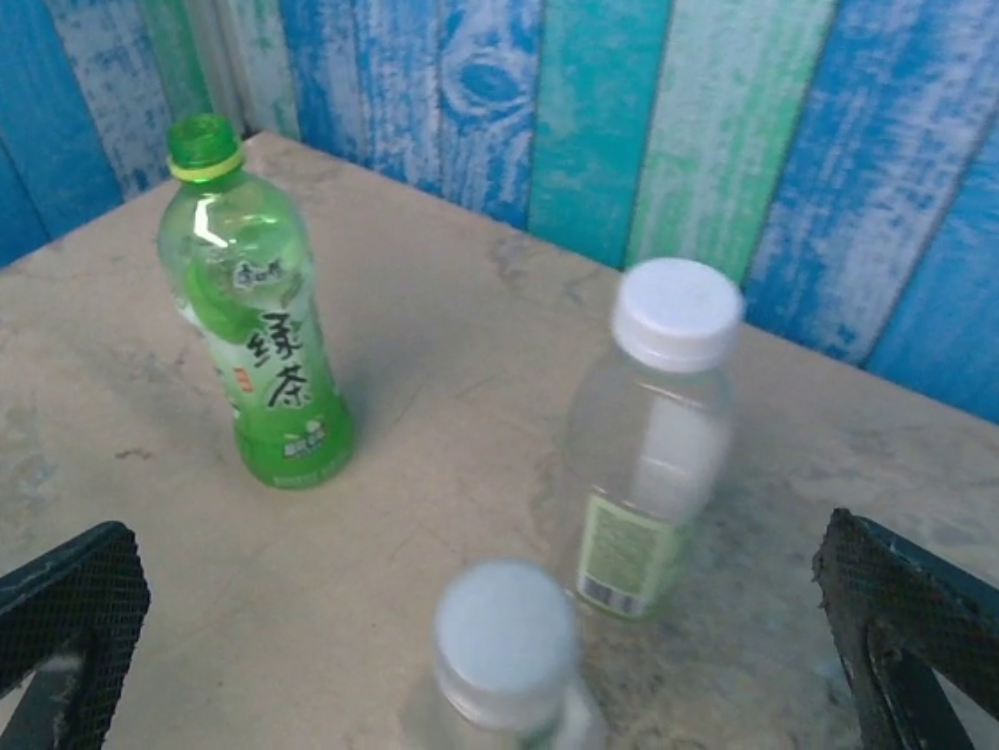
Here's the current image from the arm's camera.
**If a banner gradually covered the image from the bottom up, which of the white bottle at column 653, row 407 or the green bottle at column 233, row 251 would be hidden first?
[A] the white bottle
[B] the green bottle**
A

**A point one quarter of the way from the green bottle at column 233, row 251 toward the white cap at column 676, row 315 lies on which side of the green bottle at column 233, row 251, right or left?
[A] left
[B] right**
B

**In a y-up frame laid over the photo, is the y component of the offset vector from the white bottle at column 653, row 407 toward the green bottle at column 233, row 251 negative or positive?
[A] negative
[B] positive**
B

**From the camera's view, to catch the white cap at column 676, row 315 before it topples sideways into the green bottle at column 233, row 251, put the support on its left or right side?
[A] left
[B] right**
A

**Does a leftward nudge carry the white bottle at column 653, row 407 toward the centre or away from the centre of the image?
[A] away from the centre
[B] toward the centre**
B

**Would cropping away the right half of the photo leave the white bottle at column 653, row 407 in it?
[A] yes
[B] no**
B

